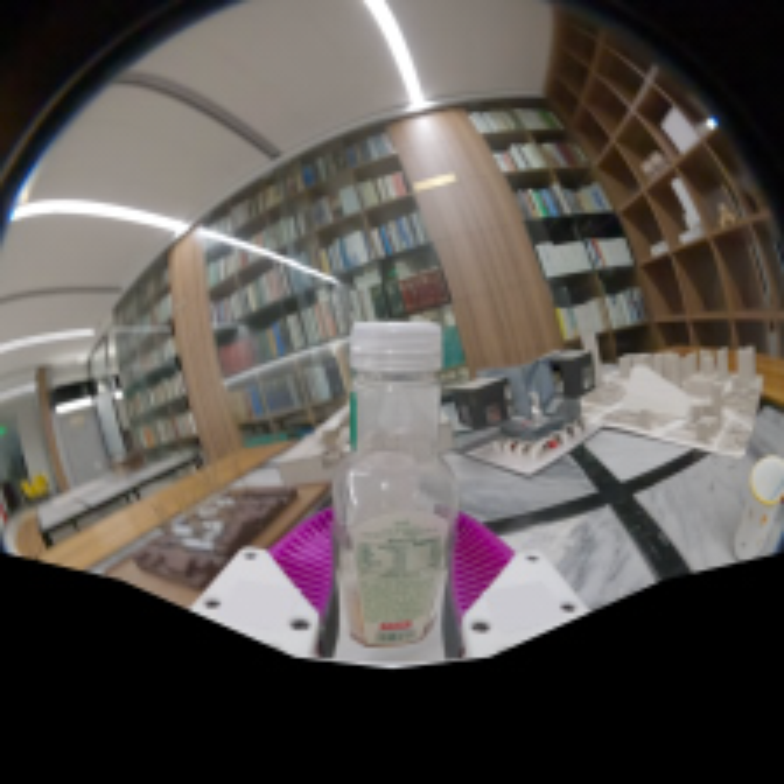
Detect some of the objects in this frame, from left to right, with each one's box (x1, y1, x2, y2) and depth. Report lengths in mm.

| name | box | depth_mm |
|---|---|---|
| wooden bookshelf | [108, 256, 200, 455] | 3097 |
| wooden bookshelf | [206, 126, 455, 434] | 2566 |
| book | [340, 186, 360, 217] | 2233 |
| wooden bookshelf | [466, 84, 651, 360] | 1892 |
| white architectural model | [469, 420, 598, 476] | 688 |

